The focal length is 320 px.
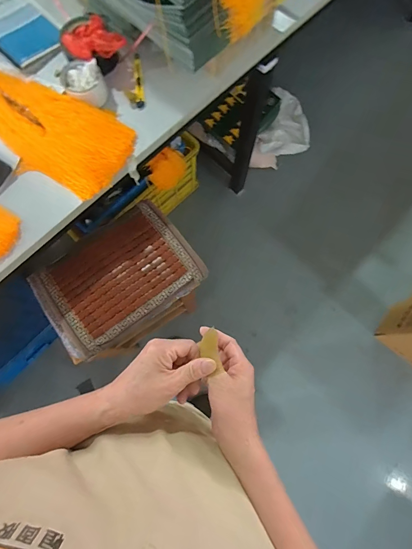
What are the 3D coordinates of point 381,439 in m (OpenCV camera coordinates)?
(0.736, 0.691, 1.326)

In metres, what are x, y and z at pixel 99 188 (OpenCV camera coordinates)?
(-0.218, -0.175, 0.645)

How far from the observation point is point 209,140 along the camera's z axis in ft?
4.30

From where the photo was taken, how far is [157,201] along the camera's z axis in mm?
1232

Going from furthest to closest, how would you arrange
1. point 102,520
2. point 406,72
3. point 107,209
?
point 406,72 > point 107,209 > point 102,520

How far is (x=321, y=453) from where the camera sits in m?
1.32

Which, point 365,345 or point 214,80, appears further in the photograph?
point 365,345

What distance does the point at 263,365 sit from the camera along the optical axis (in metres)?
1.36

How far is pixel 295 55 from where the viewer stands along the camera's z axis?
6.013ft

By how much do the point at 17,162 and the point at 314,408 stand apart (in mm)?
1368

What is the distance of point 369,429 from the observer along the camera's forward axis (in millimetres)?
1340

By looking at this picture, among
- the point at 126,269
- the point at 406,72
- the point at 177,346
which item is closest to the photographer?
the point at 177,346

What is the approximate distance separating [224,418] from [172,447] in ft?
0.21

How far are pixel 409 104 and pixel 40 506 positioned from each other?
2.14 m

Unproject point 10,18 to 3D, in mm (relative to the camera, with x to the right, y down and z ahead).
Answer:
(-430, -562, 694)

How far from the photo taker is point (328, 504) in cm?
127.7

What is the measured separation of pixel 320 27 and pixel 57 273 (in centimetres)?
194.2

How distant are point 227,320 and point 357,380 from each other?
0.62 meters

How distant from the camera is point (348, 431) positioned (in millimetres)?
1343

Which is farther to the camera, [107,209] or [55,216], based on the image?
[107,209]

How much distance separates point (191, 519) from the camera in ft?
0.88

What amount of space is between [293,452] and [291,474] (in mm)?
83

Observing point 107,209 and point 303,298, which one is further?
point 303,298
